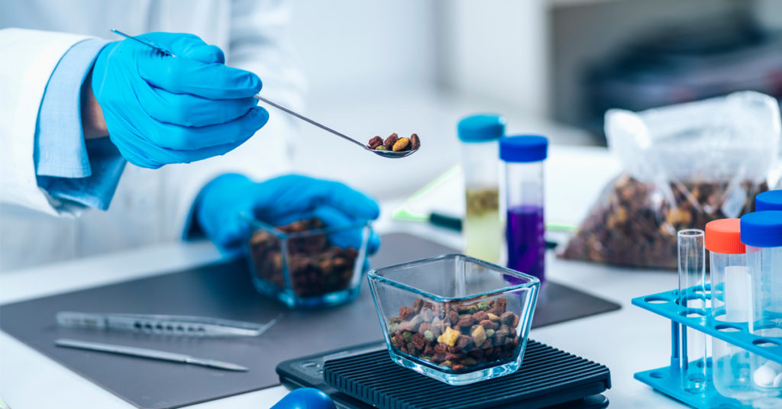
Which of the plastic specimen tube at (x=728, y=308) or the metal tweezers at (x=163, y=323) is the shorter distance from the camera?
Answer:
the plastic specimen tube
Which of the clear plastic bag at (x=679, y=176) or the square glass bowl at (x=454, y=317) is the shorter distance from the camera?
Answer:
the square glass bowl
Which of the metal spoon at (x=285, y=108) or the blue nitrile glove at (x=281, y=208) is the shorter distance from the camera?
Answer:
the metal spoon
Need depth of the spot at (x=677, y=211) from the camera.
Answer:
~93.8 centimeters
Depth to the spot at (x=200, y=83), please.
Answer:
~78.2 centimeters
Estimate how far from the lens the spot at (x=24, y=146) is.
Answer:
~88.7 centimeters
